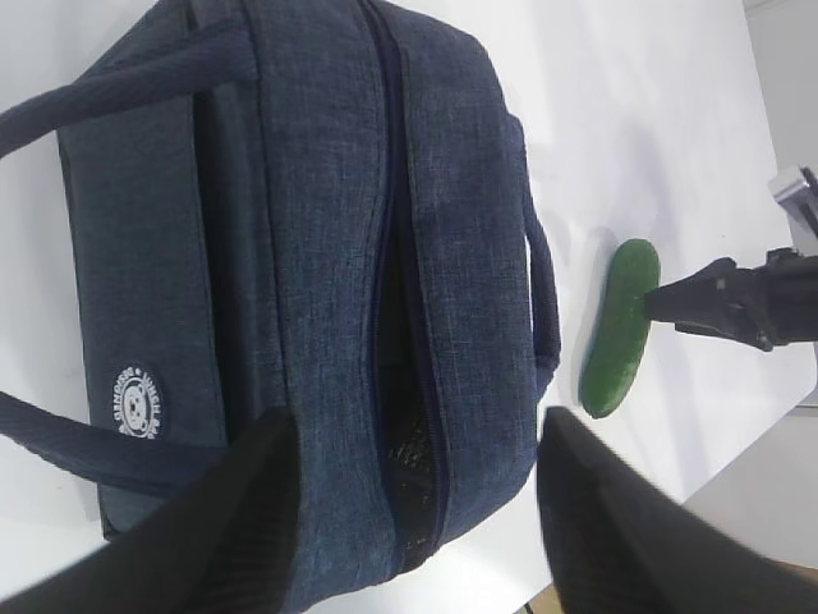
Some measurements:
- How far left or right should I steer the arm to line up with the narrow slit at (x=405, y=383)?
- 4 millimetres to the left
- what's the forward distance to the narrow slit at (x=405, y=383) from the fingertips along the tool axis
1: 44 millimetres
2: 101 millimetres
3: 67 millimetres
- 2
